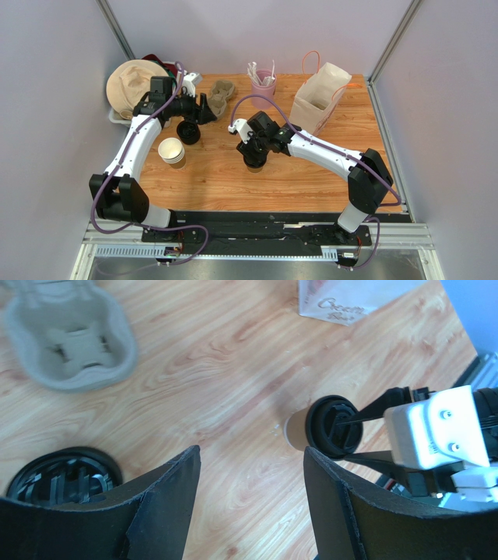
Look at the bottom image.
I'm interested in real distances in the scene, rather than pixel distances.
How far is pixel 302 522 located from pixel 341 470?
0.344 metres

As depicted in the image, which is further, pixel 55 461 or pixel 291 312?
pixel 291 312

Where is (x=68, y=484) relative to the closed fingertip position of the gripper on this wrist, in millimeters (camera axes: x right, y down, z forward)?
(-172, 39, 86)

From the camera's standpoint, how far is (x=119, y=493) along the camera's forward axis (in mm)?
79

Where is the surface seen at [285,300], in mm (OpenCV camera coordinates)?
(57, -211, 434)

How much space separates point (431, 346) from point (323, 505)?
2.110 feet

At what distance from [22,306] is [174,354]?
0.160 m

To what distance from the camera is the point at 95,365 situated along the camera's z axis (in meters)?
0.298

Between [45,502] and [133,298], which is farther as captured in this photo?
[133,298]

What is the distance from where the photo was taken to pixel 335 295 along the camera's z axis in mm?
378

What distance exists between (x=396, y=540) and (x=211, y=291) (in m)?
0.411

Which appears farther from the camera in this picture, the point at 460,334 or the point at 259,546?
the point at 460,334

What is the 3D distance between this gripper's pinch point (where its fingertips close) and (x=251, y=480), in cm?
24.5

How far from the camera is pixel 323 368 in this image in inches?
17.84

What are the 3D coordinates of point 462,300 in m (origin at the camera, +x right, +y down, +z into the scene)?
(0.540, -0.313, 0.643)

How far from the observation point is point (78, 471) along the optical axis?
0.237 m

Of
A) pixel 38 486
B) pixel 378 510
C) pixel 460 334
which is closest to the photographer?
pixel 378 510

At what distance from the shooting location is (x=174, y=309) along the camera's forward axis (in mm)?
361

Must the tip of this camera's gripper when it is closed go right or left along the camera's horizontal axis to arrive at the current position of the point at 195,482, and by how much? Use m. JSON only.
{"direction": "left", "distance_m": 0.030}

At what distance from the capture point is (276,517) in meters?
0.395

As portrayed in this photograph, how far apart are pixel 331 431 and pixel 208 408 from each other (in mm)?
174

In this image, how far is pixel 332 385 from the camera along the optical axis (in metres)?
0.458

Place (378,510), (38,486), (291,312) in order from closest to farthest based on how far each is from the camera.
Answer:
(378,510) < (38,486) < (291,312)

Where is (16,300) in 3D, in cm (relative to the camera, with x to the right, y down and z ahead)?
(-22.7, -11.7, 24.2)

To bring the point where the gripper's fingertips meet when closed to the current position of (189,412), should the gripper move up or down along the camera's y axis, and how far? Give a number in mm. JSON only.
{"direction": "up", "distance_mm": 34}

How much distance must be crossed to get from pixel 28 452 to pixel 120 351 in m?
0.158

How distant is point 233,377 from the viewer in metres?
0.387
